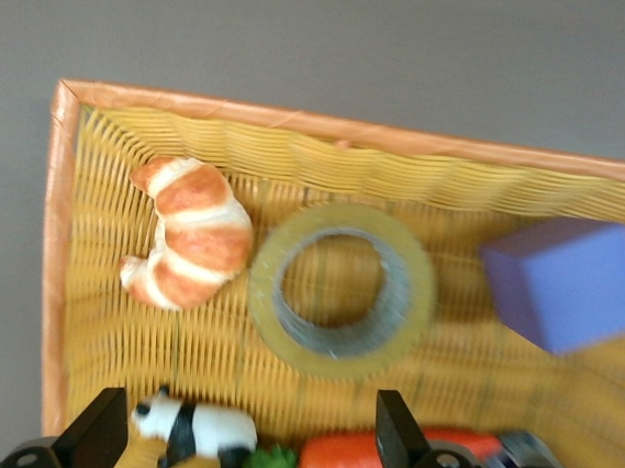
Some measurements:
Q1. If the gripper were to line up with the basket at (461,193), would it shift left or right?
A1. right

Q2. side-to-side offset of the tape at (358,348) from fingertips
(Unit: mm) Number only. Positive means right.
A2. 61

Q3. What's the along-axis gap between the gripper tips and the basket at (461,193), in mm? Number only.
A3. 116

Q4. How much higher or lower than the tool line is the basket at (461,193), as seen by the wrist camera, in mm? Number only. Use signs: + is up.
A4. 91

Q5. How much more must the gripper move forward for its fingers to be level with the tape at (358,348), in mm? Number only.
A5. 106

